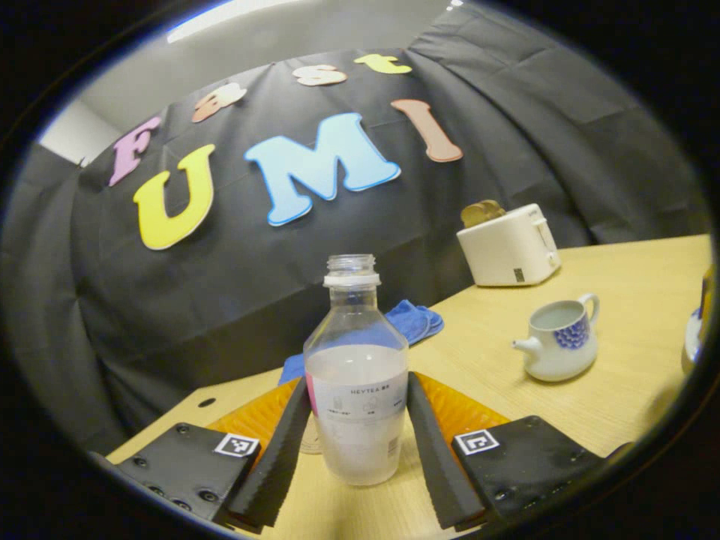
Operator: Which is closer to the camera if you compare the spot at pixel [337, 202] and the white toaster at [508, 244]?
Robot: the white toaster at [508, 244]
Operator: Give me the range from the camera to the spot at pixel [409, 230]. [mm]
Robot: 590 mm
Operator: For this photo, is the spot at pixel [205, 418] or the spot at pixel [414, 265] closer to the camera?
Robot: the spot at pixel [205, 418]
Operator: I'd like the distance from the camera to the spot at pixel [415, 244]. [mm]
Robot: 591 mm
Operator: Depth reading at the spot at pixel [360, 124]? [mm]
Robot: 596 mm
